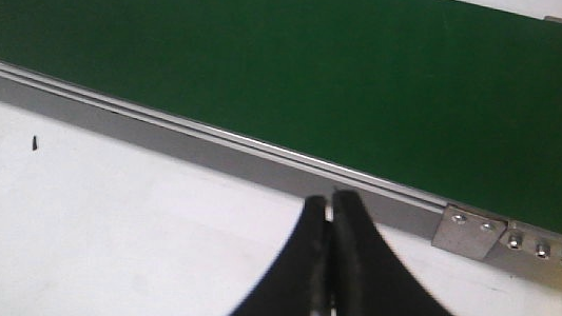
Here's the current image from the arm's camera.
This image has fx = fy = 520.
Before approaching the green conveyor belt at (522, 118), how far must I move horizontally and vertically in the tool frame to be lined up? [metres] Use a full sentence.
Move the gripper 0.114 m to the right and 0.055 m down.

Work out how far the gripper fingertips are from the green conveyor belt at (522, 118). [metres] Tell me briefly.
About 0.232 m straight-line.

